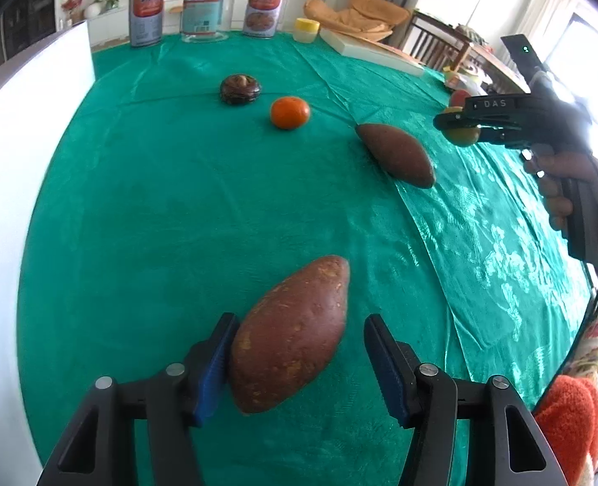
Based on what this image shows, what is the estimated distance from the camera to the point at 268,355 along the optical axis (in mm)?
86

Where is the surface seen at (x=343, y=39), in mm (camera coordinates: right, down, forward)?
(86, -402, 389)

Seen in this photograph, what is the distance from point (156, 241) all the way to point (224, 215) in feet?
0.149

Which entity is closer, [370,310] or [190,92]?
[370,310]

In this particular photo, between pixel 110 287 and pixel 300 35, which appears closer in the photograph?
pixel 110 287

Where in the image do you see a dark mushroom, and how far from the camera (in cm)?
(239,89), 21.2 cm

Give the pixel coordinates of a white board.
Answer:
[23, 183]

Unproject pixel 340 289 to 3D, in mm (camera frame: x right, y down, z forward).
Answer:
(18, 20, 108)

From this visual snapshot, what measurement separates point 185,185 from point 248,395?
0.137m

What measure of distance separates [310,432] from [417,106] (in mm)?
421

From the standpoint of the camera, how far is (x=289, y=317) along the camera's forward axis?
93 mm

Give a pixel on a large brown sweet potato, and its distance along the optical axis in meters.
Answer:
(291,335), 0.089 meters

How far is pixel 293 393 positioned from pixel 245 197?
122 millimetres

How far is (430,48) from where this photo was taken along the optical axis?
59.88 inches

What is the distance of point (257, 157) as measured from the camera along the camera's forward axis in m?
0.189

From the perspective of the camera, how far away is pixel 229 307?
0.423 ft

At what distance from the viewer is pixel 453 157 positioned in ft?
0.898

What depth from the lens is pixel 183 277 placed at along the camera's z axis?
131 mm

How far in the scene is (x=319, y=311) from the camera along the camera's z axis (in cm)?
9.7

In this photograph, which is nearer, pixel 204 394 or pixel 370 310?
pixel 204 394
